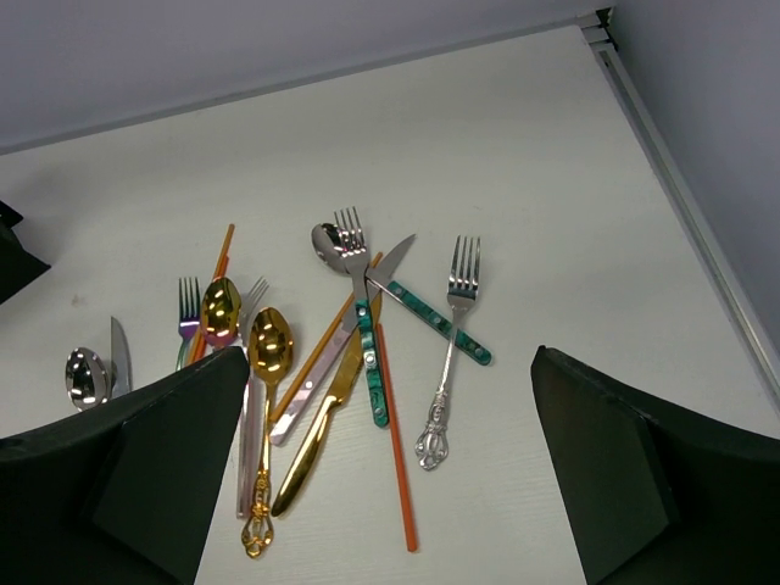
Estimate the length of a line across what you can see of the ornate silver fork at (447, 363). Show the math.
Physical span ≈ 21.6 cm
Endpoints: (428, 470), (470, 237)
Span in pixels = √((470 - 428)² + (470 - 237)²) = 237 px
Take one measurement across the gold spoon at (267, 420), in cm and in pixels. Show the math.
Physical span ≈ 19.6 cm
Endpoints: (263, 550), (272, 308)
Span in pixels = √((272 - 263)² + (550 - 308)²) = 242 px
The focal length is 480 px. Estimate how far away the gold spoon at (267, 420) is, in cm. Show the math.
Distance from the camera = focal length · physical span / span in pixels = 480 · 19.6 / 242 = 38.9 cm
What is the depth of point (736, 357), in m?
0.38
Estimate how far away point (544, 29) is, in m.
0.59
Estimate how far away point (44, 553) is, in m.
0.07
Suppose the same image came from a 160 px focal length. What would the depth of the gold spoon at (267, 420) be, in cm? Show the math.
Distance from the camera = focal length · physical span / span in pixels = 160 · 19.6 / 242 = 13.0 cm
